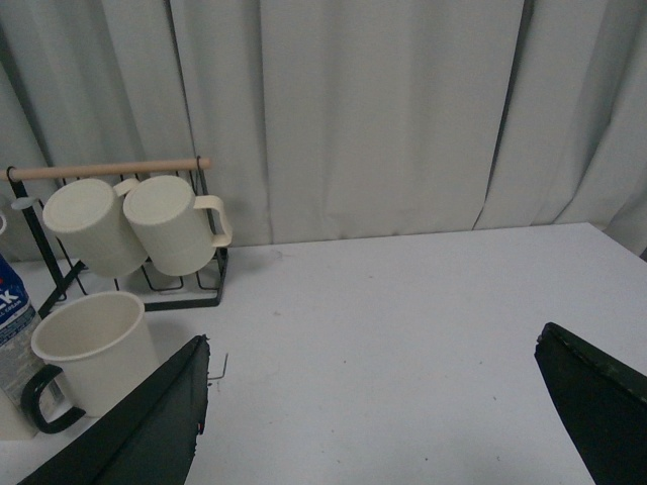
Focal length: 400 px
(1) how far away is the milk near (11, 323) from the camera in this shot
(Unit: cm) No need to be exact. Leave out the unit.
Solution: 32
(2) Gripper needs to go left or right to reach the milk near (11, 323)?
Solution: left
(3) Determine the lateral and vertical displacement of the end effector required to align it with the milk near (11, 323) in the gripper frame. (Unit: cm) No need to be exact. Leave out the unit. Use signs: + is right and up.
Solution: [-26, -14]
